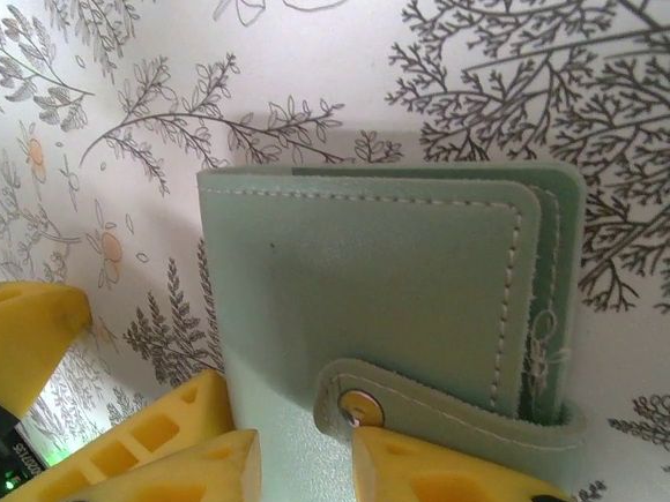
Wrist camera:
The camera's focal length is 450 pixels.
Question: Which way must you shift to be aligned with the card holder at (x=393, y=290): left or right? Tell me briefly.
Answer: Should be right.

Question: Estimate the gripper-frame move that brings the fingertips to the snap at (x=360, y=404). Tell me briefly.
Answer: You'd move 1.0 cm right, 1.2 cm up and 0.1 cm back.

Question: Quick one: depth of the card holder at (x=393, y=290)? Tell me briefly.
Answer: Roughly 8.0 cm.

